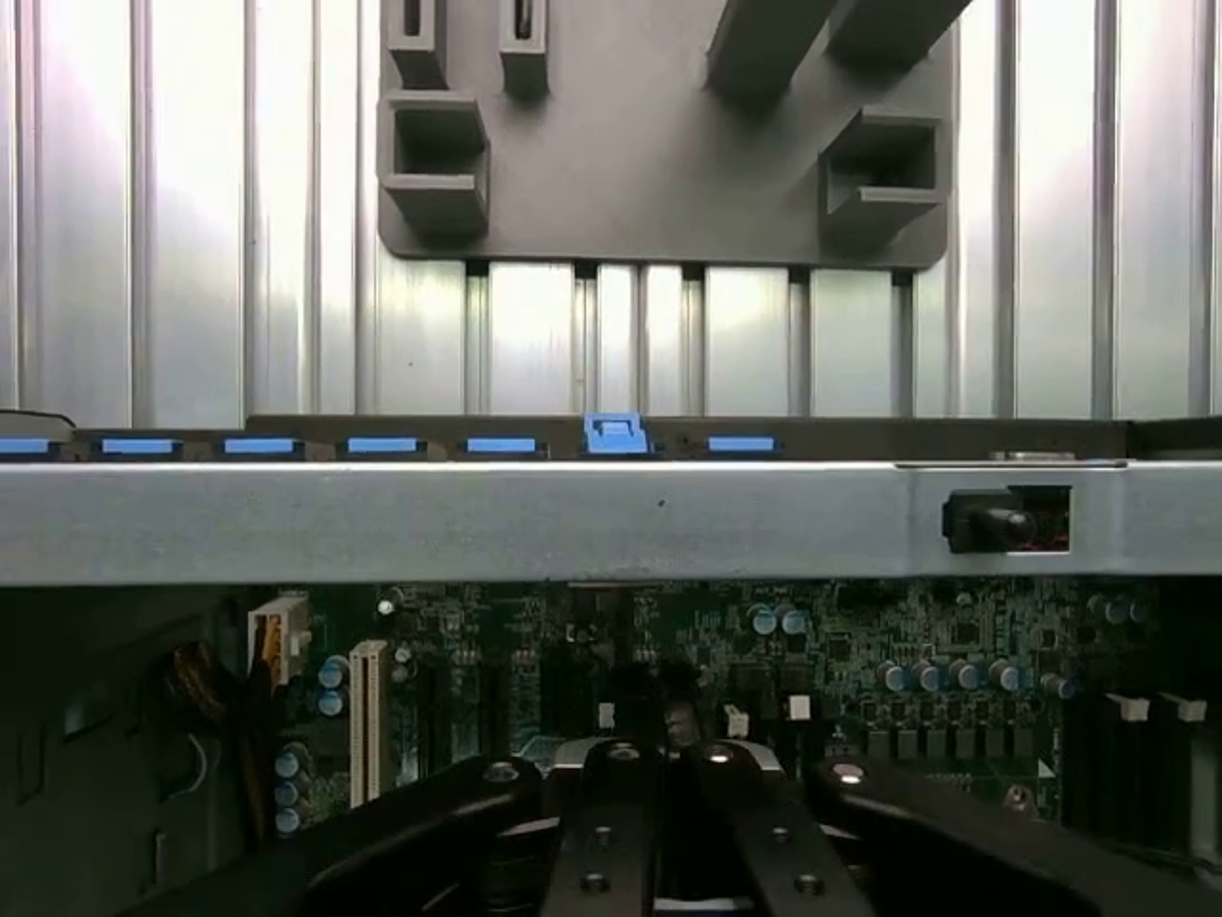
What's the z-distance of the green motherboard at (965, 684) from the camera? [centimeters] Roughly 25.6 centimeters.
